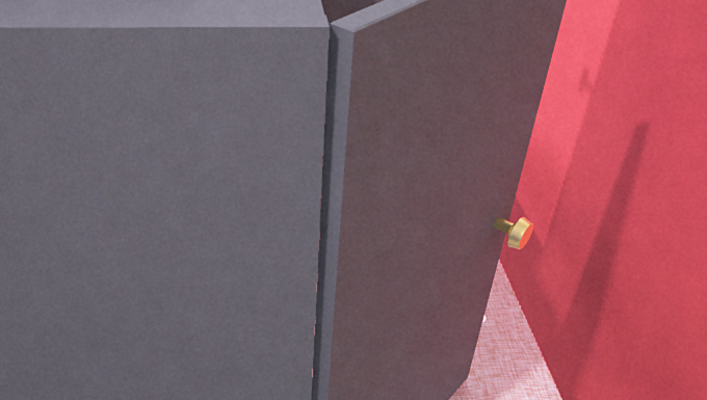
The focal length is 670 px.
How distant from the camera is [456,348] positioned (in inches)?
25.83

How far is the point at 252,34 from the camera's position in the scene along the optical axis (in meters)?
0.292

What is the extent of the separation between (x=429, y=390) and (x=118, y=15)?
47.4cm

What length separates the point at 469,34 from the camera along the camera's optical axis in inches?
15.21

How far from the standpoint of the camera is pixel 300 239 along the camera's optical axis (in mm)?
368

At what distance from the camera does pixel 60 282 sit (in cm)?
36.3

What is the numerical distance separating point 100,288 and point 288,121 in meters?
0.149

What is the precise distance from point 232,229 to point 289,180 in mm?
44

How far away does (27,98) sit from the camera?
295 millimetres

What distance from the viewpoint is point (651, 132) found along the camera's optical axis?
2.508 feet

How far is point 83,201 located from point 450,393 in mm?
491

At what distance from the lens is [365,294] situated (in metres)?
0.428

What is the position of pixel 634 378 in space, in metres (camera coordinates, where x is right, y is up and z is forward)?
(0.333, -0.212, 0.816)

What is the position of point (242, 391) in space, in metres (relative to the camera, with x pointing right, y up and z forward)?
(-0.073, -0.126, 0.441)

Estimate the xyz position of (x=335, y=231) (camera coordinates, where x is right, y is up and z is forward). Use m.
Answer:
(-0.010, -0.017, 0.367)

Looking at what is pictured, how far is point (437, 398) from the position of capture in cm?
67.8
